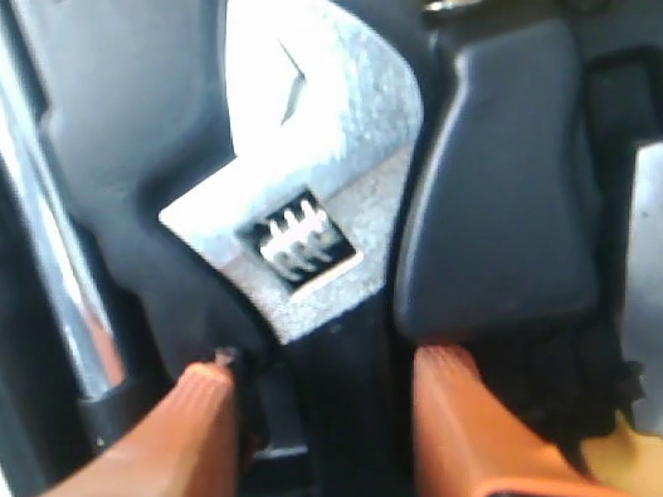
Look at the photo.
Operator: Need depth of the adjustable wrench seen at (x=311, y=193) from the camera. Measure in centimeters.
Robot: 9.7
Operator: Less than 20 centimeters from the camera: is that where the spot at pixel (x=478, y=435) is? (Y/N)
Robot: Y
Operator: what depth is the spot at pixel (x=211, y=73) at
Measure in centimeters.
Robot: 9.2
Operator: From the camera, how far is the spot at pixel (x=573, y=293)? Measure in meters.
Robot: 0.095
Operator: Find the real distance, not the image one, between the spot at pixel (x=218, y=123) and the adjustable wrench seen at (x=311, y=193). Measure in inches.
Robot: 0.7
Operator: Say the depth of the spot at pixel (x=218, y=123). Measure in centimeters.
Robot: 9.4
